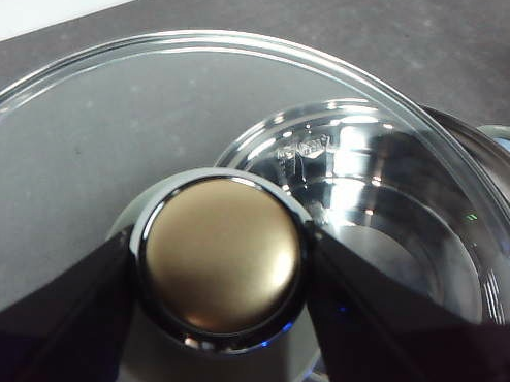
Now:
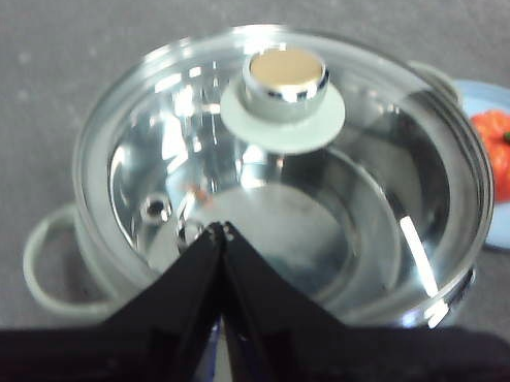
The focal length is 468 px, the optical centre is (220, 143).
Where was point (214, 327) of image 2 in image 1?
on the gripper
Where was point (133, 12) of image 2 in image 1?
hidden
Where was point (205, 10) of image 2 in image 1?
[296, 34]
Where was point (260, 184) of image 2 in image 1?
[348, 226]
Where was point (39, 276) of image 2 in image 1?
hidden
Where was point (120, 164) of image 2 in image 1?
hidden
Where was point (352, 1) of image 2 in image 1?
[447, 21]
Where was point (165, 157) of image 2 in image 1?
hidden
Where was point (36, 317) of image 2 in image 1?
hidden
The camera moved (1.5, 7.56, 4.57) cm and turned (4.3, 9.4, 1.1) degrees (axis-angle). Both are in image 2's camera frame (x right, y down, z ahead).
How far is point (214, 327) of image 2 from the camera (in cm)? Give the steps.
Match in image 1: it moves with the camera, so can't triangulate
Depth by eye ≈ 11.2 cm
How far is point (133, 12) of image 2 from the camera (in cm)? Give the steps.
Match in image 1: hidden, so can't triangulate
Depth by eye ≈ 64.0 cm
